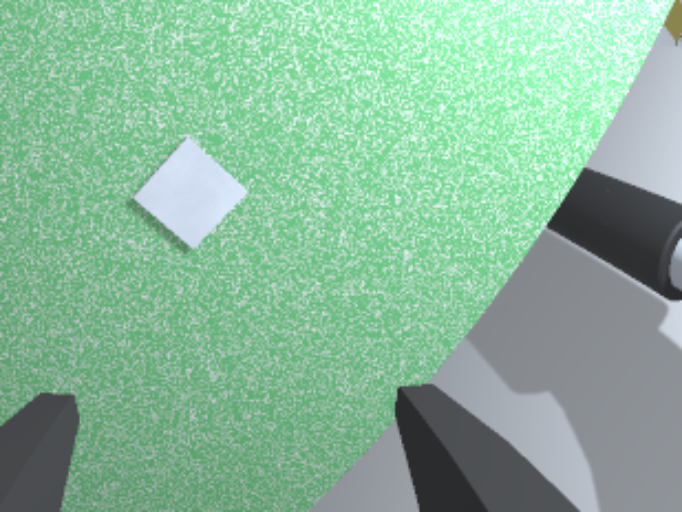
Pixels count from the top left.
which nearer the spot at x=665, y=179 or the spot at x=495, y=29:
the spot at x=495, y=29
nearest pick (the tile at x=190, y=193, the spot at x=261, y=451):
the tile at x=190, y=193
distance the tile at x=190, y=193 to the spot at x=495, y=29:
24.7 cm
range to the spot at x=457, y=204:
40.8 cm
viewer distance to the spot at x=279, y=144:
35.9 cm
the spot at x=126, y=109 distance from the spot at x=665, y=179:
65.9 cm
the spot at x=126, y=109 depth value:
32.6 cm
